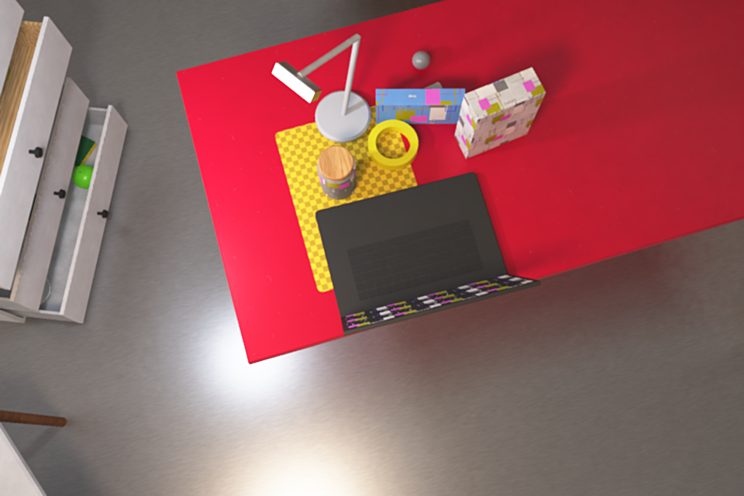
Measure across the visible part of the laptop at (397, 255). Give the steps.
True span ≈ 35.3 cm
Endpoints: (329, 273), (494, 232)
Span in pixels = √((494 − 329)² + (273 − 232)²) = 170 px
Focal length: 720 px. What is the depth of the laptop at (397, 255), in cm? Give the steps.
Distance = focal length × true span / span in pixels = 720 × 35.3 / 170 = 149.5 cm
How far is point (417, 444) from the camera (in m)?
2.117
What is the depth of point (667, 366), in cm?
217.1
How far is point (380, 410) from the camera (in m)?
2.145
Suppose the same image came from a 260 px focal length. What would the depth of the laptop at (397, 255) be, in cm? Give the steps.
Distance = focal length × true span / span in pixels = 260 × 35.3 / 170 = 54.0 cm
